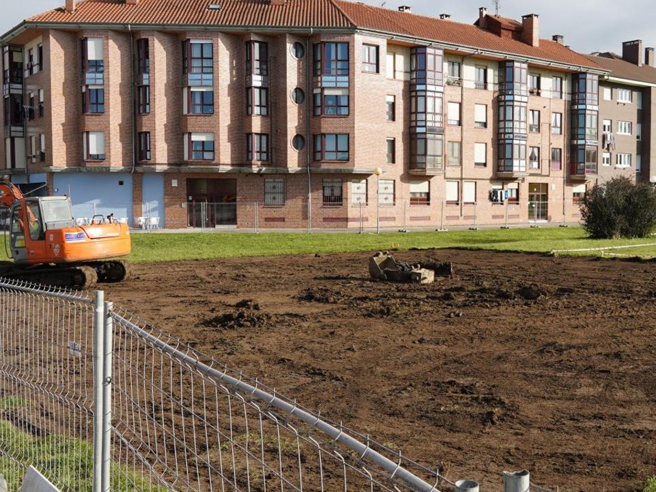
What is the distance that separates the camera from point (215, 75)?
48.7 metres

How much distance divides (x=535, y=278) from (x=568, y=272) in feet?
5.68

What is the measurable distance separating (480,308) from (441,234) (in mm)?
27319

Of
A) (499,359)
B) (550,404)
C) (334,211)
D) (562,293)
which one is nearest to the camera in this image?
(550,404)

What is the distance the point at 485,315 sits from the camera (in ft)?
46.5

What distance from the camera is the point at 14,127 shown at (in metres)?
53.1

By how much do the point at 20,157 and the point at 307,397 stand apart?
50709 mm

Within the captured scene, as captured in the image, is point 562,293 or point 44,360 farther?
point 562,293

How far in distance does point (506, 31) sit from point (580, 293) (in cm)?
5155

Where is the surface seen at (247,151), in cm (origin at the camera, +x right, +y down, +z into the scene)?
(-536, -631, 4996)

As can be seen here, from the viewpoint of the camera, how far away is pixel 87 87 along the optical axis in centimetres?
4801

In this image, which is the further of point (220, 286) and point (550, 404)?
point (220, 286)

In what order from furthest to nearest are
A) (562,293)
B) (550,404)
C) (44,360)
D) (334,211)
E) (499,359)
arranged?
(334,211), (562,293), (499,359), (550,404), (44,360)

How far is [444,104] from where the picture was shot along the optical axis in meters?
56.3

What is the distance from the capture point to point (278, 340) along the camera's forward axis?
12.1 m

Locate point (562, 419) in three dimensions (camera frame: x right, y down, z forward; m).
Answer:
(2.37, 1.75, 7.66)

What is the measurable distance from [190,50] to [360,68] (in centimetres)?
1137

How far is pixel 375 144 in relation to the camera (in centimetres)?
5205

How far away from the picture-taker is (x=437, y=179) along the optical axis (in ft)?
184

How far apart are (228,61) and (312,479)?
46.0 metres

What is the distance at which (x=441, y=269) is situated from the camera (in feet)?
68.5

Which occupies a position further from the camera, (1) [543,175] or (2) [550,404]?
(1) [543,175]

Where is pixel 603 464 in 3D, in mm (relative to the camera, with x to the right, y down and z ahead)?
(2301, 1828, 6344)
